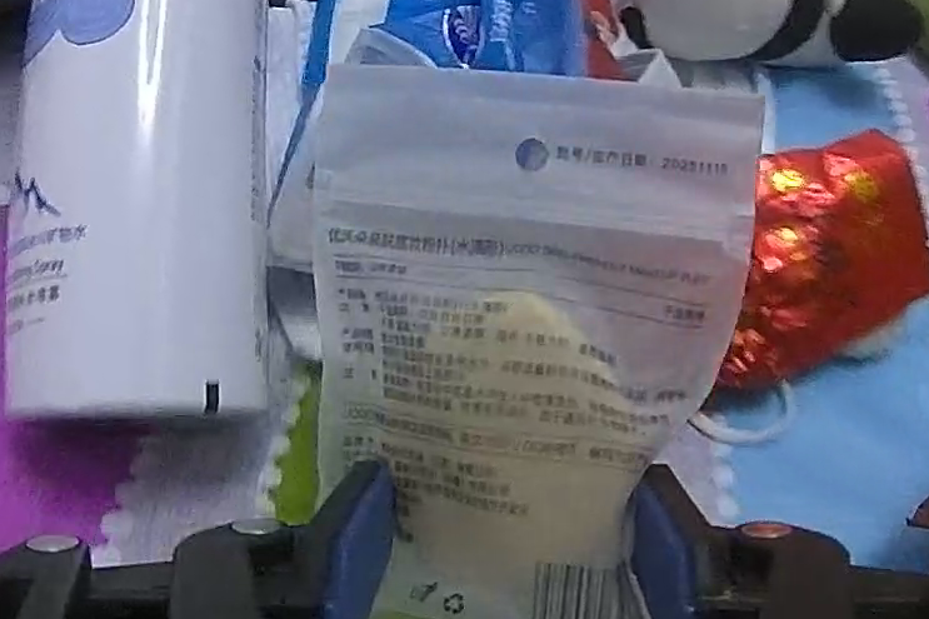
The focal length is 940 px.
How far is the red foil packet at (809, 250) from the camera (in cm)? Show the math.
Real size ~ 5.6 cm
Edge pixels: (786, 150), (833, 355)
Apparent size = sqrt((833 - 786)**2 + (355 - 150)**2) = 210 px
Distance = focal length * real size / apparent size = 940 * 5.6 / 210 = 25.1 cm
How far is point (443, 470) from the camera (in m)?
0.145
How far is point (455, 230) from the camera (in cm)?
13.9
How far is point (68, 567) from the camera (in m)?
0.086
